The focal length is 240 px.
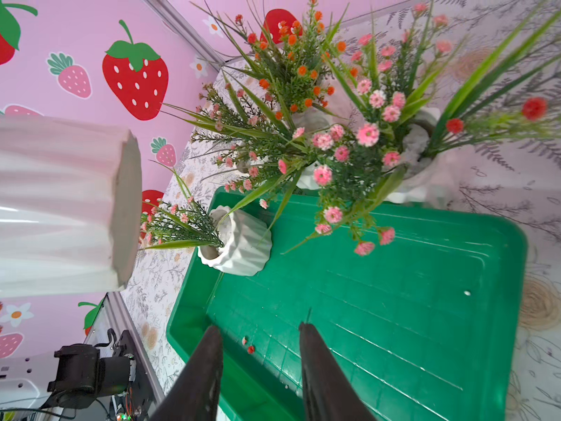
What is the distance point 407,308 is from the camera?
0.252 m

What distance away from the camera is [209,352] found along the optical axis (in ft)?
0.252

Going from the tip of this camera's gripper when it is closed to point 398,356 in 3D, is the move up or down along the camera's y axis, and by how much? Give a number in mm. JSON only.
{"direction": "down", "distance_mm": 84}

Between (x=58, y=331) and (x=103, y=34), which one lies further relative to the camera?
(x=58, y=331)

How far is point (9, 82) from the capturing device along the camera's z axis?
45.0 cm

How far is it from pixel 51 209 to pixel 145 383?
1.659 feet

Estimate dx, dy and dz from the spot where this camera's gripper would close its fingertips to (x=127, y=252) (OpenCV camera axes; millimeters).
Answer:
(-67, -30, 14)

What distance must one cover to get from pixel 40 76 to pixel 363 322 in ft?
2.561

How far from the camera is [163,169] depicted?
72.6 centimetres

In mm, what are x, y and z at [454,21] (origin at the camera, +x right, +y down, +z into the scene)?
(221, -227, 322)

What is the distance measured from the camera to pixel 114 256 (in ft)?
0.311

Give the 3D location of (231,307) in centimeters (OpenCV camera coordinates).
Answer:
(-8.2, 14.9, 38.6)

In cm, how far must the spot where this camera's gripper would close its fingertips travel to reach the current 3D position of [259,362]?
27.3

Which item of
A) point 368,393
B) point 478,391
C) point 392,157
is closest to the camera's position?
point 392,157

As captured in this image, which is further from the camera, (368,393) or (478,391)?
(368,393)

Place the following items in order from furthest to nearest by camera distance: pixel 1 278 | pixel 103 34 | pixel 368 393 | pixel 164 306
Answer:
1. pixel 103 34
2. pixel 164 306
3. pixel 368 393
4. pixel 1 278

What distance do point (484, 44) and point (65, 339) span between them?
108.0 cm

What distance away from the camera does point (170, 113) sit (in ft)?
2.302

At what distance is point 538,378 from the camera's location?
0.641 ft

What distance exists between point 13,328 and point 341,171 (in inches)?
34.94

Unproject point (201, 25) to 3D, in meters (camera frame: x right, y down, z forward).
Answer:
(-0.227, -0.487, 0.638)

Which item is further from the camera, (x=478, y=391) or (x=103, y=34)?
(x=103, y=34)

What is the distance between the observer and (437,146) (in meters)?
0.198

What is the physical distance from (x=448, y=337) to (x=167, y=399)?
0.253m

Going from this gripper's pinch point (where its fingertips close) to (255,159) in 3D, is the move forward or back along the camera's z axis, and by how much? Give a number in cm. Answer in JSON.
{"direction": "forward", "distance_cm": 15.7}

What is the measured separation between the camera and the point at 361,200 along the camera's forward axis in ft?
0.509
